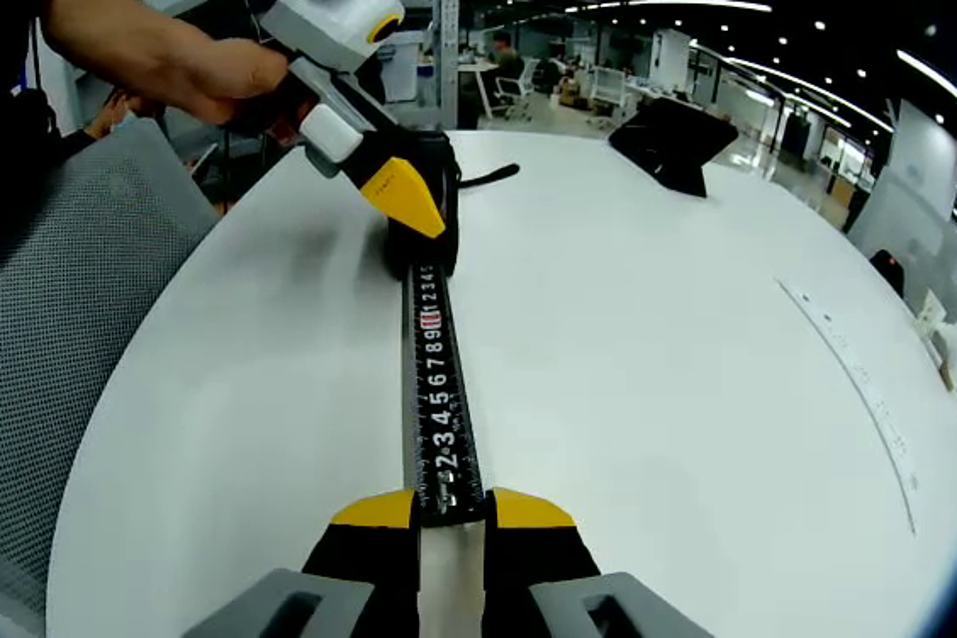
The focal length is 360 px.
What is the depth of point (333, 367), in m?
0.179
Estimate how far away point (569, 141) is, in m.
0.533
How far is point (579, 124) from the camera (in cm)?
362.9
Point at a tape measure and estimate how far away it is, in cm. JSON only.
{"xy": [447, 482], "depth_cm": 11.2}
